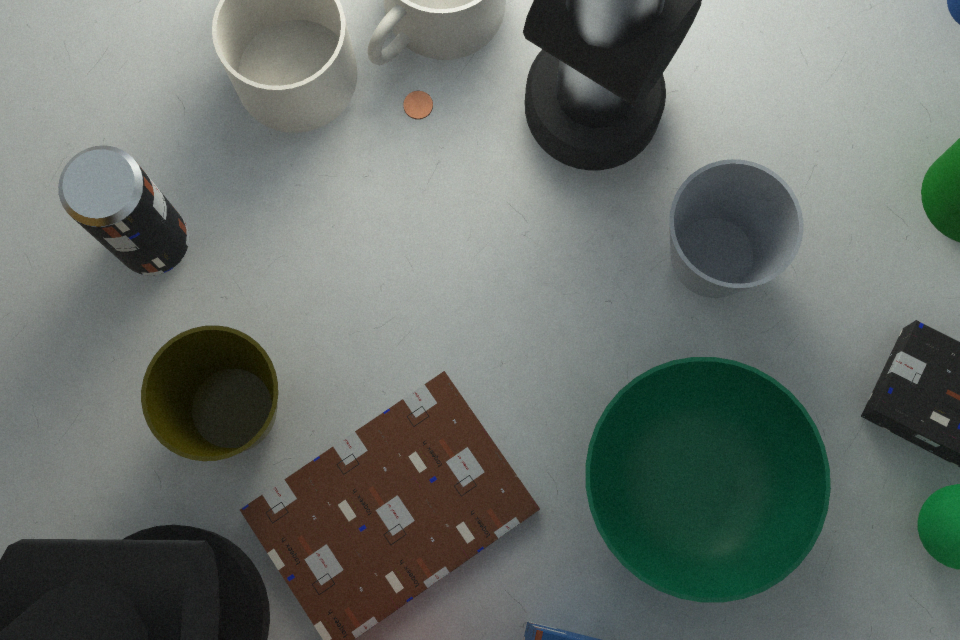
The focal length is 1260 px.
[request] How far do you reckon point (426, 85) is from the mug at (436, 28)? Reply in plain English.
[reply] About 58 mm, straight-line.
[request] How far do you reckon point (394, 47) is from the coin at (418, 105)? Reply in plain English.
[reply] About 46 mm, straight-line.
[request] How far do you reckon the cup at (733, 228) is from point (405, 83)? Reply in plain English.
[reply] About 265 mm, straight-line.
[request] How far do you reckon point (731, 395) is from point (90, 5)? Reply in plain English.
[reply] About 557 mm, straight-line.
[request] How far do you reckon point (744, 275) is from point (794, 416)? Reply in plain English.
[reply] About 119 mm, straight-line.
